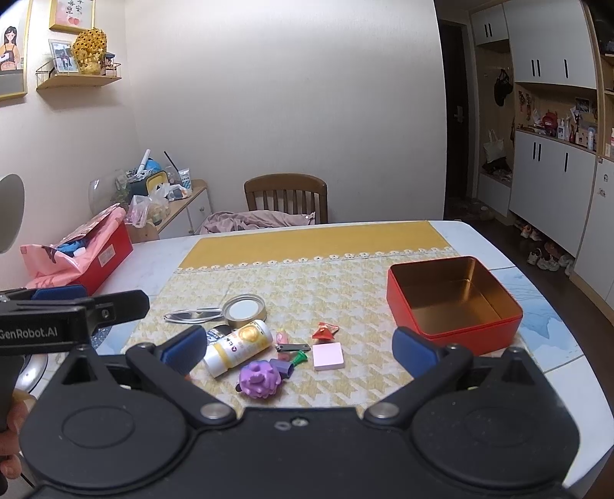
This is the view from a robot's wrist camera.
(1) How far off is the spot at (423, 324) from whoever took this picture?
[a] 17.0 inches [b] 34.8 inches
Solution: a
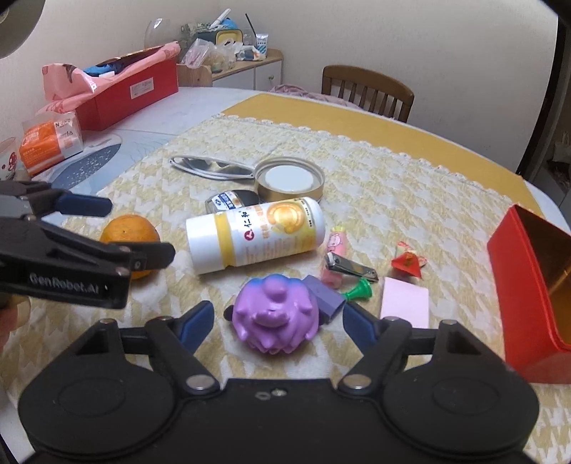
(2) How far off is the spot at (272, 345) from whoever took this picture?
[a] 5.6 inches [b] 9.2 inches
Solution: a
